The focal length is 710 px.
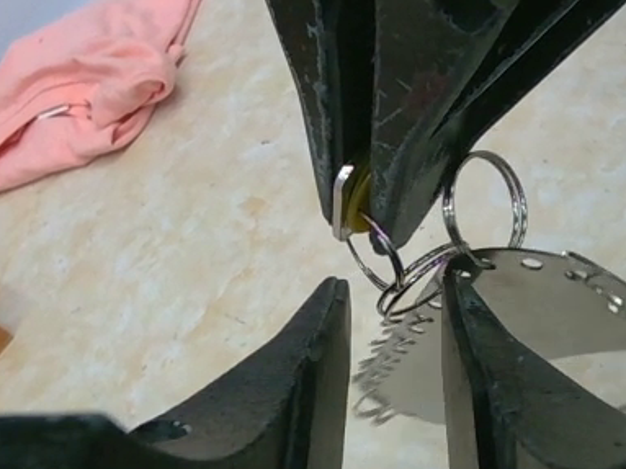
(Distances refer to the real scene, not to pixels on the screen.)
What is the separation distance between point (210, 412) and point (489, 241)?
269 millimetres

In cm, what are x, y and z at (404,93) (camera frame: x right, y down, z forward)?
(1.2, -1.9, 9.3)

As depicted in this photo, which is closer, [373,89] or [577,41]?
[373,89]

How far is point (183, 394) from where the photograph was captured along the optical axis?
36.7 centimetres

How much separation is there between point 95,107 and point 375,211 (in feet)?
1.54

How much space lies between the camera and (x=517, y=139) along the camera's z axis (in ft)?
1.21

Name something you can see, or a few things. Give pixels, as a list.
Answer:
- keyring (605, 311)

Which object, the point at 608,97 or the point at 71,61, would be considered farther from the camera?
the point at 71,61

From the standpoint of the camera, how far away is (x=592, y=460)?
6.7 cm

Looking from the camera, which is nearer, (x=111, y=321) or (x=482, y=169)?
(x=482, y=169)

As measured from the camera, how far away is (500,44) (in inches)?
4.13

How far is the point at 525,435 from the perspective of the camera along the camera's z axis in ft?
0.25

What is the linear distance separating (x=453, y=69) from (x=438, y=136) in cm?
3.1

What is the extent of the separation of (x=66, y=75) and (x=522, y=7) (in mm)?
555

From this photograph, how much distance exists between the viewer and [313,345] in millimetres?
111

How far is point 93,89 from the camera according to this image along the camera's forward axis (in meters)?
0.58

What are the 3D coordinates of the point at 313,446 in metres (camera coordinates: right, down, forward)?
(0.000, 0.031, 0.106)

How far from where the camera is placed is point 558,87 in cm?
37.8
